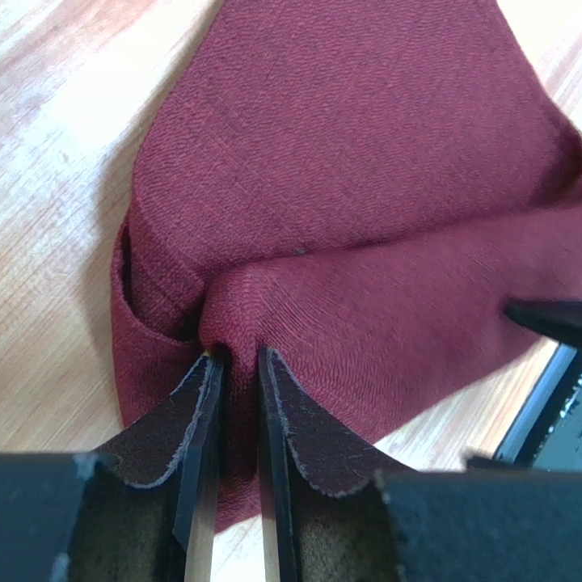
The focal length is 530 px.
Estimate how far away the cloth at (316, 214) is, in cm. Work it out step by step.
Actual span: about 14.3 cm
Opposite edges: (198, 48), (446, 395)
Span in pixels = sqrt((446 - 198)^2 + (395 - 48)^2) = 427 px
Depth = focal length * actual span / span in pixels = 530 * 14.3 / 427 = 17.7 cm
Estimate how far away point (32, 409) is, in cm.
13.6
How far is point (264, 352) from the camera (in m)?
0.14
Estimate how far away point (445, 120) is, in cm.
20.3
